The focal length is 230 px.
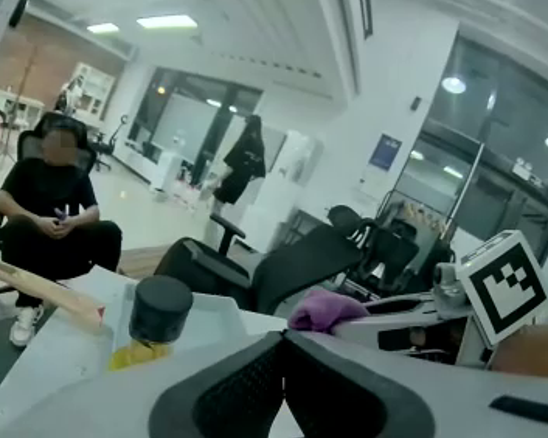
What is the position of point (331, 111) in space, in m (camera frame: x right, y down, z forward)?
(0.829, -1.564, 3.169)

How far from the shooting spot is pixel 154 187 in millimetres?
4008

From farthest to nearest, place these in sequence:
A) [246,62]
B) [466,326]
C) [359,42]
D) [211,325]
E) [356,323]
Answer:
[246,62], [359,42], [211,325], [356,323], [466,326]

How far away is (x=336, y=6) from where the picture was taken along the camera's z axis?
5.066ft

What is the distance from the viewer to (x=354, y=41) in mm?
1992

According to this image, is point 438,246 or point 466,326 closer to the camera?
point 466,326

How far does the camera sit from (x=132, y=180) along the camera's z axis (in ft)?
13.384

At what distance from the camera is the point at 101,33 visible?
3.519m

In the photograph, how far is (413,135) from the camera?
2.790 metres

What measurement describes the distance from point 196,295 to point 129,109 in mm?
5724

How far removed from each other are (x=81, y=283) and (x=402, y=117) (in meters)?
3.590

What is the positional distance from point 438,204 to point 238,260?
9.067ft

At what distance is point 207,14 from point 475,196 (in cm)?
440.4

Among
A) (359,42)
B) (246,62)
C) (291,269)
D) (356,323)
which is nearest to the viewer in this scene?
(356,323)

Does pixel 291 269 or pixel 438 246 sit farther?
pixel 438 246

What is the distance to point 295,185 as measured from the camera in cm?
295.0

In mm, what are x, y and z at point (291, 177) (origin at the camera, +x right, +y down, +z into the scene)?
(224, -539, 3034)

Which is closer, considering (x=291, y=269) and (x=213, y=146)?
(x=291, y=269)

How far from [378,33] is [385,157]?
204.6cm

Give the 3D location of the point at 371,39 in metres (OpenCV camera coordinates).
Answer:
(1.490, -2.750, 2.922)

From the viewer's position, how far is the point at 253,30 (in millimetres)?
2557

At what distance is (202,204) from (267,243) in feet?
4.012

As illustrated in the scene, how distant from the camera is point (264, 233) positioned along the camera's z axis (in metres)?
3.020
